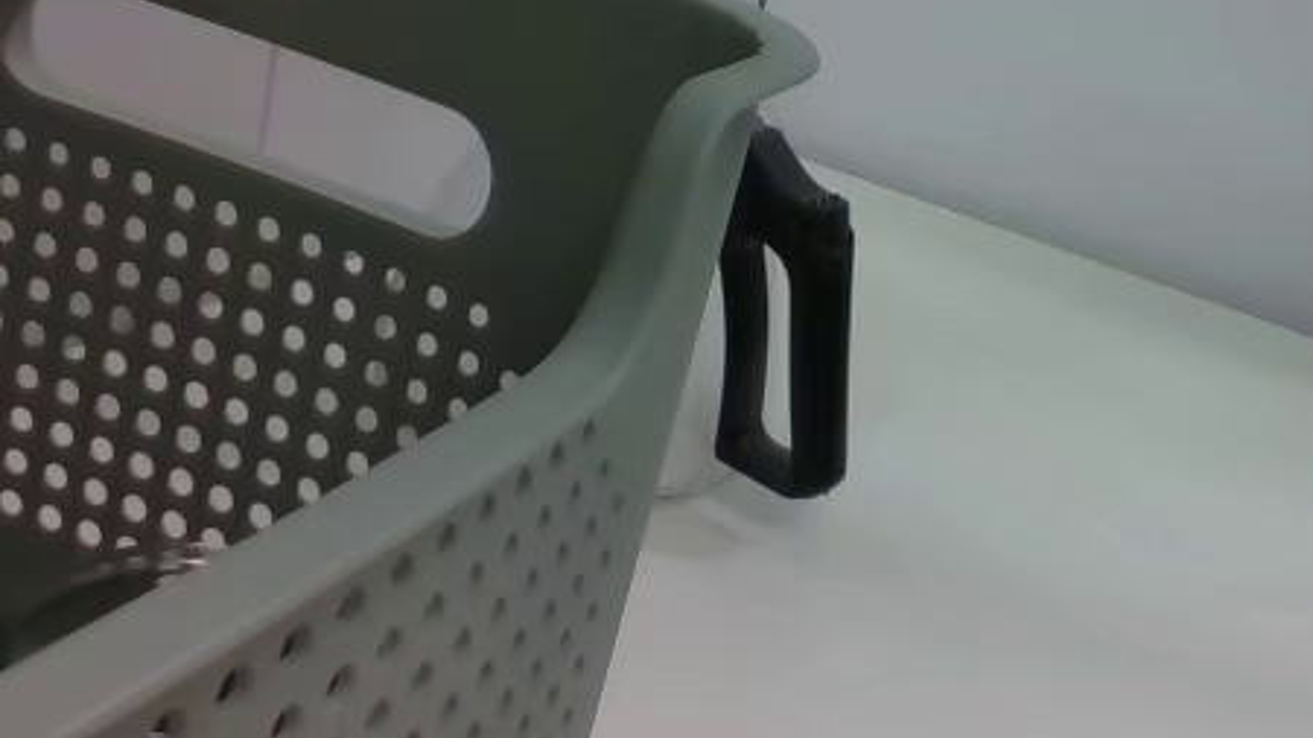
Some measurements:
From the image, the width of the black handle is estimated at 39 millimetres.
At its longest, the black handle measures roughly 104 millimetres.
